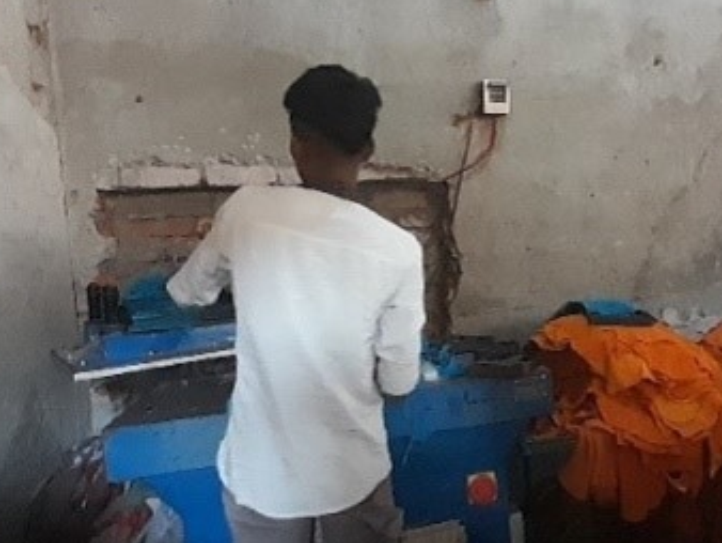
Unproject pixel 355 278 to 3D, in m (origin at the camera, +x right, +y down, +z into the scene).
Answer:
(0.00, 0.02, 1.63)

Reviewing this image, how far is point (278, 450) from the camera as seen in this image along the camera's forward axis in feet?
5.46

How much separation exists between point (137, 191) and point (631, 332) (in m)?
1.70

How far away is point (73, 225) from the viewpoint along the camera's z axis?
8.90 feet

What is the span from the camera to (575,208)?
3.11 meters

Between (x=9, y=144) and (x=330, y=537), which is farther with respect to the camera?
(x=9, y=144)

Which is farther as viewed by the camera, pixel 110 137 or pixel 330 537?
pixel 110 137

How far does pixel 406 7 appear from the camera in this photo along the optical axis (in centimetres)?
293

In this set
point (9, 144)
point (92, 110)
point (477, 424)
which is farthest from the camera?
point (92, 110)

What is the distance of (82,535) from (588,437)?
136 cm

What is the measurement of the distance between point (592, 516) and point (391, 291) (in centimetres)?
121

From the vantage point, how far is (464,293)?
9.99ft

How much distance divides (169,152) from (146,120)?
122mm

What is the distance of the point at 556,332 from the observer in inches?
101

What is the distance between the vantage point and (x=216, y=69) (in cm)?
280

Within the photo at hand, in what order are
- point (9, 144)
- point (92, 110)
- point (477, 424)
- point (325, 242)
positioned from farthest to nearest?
point (92, 110) → point (9, 144) → point (477, 424) → point (325, 242)

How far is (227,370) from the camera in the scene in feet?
6.92

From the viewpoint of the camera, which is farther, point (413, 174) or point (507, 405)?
point (413, 174)

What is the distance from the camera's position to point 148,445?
1.80 meters

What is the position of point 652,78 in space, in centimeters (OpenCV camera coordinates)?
(123, -82, 314)

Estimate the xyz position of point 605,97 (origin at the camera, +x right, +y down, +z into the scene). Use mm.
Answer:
(1012, -721, 3107)

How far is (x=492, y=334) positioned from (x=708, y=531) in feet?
3.58

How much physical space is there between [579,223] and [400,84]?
2.99 feet
